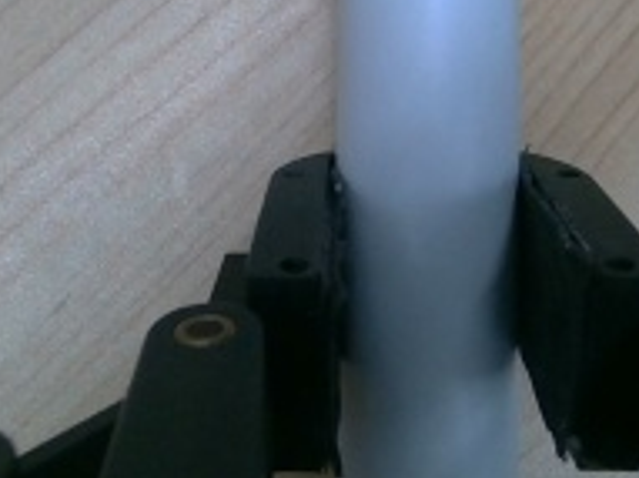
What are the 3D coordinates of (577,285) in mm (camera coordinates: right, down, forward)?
(26, 5, 73)

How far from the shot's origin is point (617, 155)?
0.113 m

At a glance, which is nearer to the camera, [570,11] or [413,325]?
[413,325]

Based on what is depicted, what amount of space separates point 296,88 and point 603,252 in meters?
0.055

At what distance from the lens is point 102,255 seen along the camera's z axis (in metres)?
0.111

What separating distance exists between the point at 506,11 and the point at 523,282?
33 millimetres

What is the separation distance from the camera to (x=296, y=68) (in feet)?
0.359

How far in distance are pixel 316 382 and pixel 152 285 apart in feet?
0.146

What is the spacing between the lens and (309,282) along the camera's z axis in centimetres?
7.1

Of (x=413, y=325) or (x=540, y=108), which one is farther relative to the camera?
(x=540, y=108)

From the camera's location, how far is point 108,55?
0.108 meters

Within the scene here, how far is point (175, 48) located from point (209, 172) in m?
0.019

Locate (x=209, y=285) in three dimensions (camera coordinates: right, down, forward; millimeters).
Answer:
(-17, 7, 112)

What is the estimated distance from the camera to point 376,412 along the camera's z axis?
90 millimetres

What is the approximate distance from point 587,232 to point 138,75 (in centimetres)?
6.9

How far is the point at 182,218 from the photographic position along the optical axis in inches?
4.38

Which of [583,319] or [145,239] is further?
[145,239]

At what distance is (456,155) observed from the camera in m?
0.084

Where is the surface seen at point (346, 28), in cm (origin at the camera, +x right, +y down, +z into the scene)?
(0.3, -2.6, 8.9)

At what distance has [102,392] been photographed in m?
0.113

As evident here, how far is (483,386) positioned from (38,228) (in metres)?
0.068
